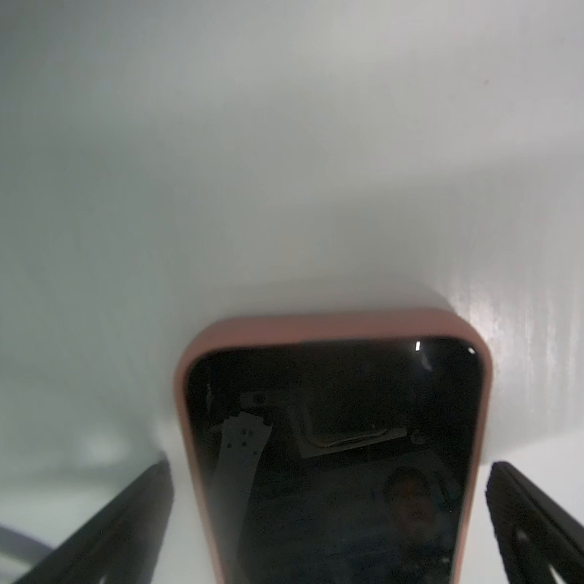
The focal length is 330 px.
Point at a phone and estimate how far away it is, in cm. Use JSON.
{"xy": [334, 410], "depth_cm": 7.7}
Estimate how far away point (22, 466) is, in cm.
8.9
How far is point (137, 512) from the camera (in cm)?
7.7
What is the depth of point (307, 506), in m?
0.086
